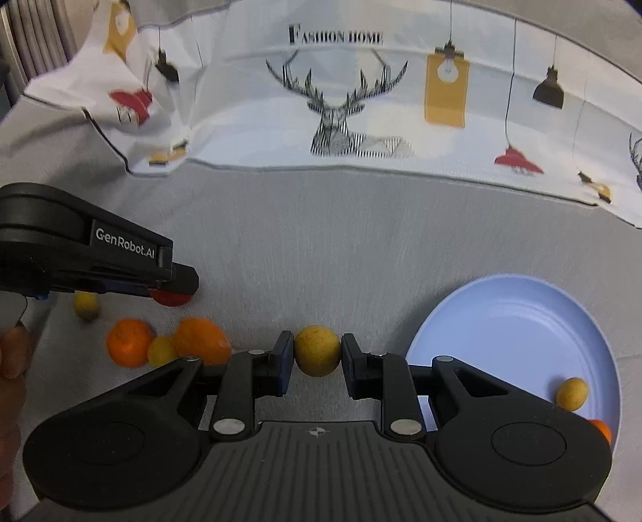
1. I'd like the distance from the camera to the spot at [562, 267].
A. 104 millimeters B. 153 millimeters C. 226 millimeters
C
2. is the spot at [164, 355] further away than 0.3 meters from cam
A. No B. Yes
A
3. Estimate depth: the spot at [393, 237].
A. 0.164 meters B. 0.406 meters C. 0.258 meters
C
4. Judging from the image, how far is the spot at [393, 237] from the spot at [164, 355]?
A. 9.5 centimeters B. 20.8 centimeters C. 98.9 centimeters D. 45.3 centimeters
B
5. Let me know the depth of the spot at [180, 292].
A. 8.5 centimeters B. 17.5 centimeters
B
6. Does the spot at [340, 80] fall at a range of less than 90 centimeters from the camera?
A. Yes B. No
A
